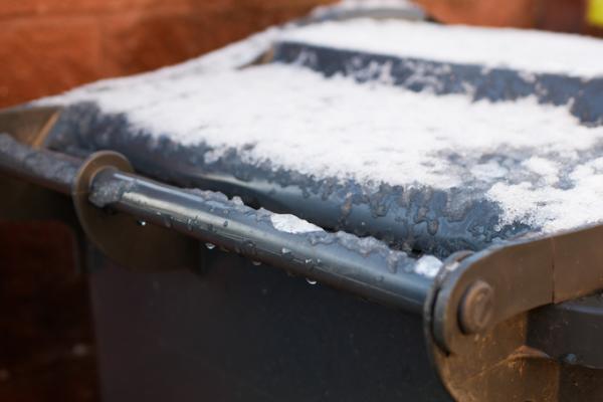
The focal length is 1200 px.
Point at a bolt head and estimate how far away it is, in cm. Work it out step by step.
Position in the image: (476, 308)
Edges: (469, 334), (482, 280)
Apparent size = sqrt((482 - 469)**2 + (334 - 280)**2) = 56 px
Actual size ~ 2.5 cm
Distance = focal length * actual size / apparent size = 1200 * 2.5 / 56 = 53.6 cm
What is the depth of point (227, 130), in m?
0.81
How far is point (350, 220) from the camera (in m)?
0.69
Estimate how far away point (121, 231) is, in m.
0.80
